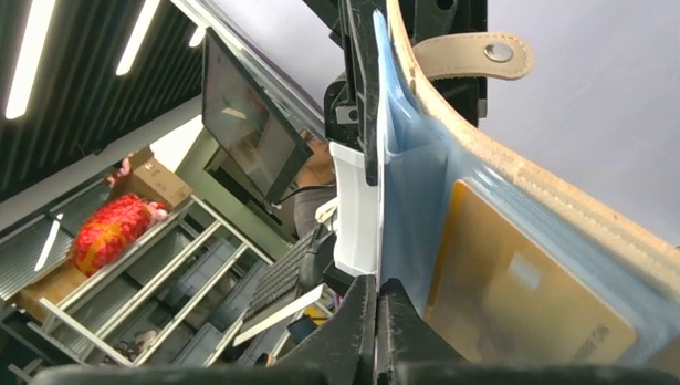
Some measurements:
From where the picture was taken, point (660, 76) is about 56.2 centimeters away.
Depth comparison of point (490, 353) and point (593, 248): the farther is point (490, 353).
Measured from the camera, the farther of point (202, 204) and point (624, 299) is point (202, 204).
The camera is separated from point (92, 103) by 381.5 centimeters.
